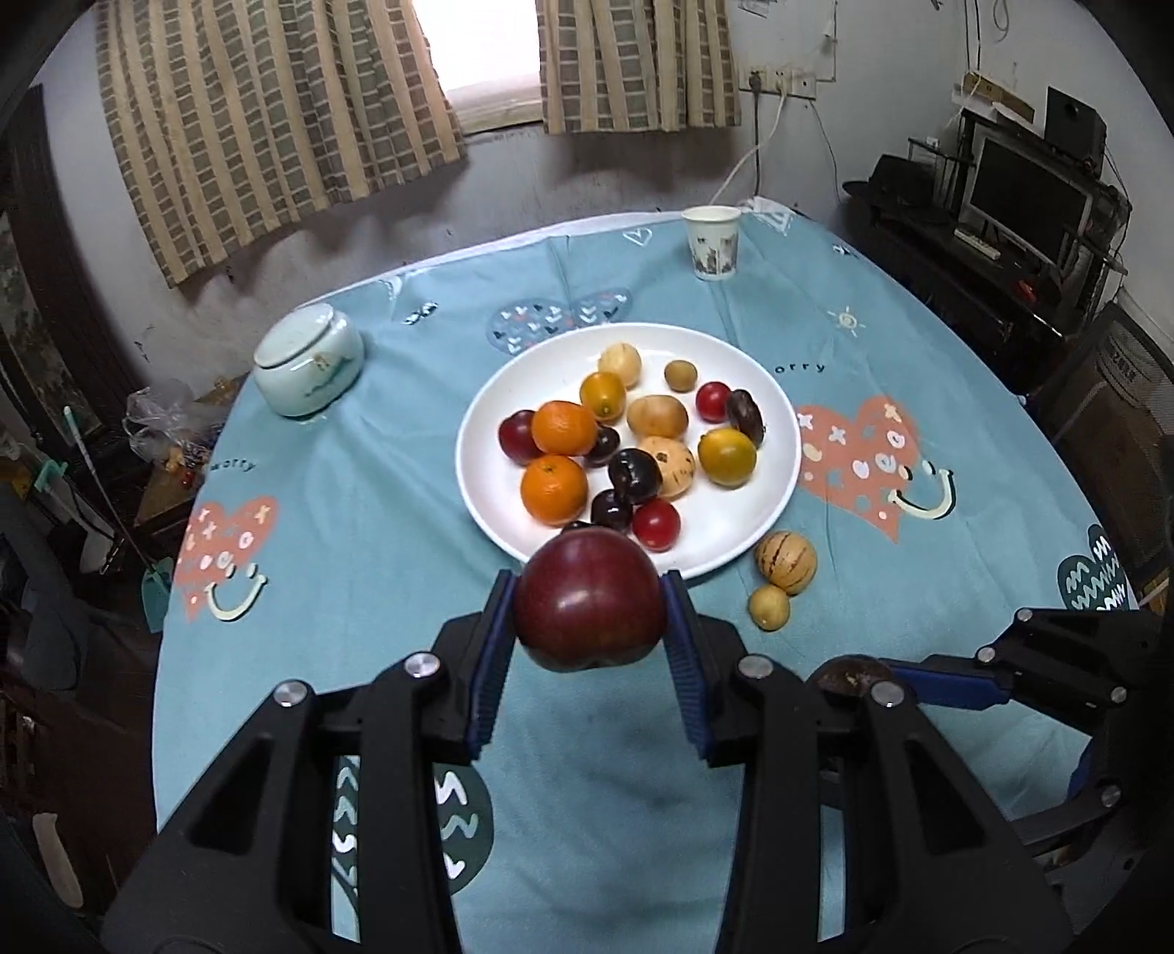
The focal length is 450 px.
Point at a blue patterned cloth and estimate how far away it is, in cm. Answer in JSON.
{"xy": [588, 833], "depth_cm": 18.5}
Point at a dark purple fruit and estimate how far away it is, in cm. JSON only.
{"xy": [633, 472], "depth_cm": 27.0}
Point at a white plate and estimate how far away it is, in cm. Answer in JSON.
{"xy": [723, 521], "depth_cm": 29.5}
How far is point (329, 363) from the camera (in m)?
0.408
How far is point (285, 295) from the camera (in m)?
0.975
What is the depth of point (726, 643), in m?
0.088
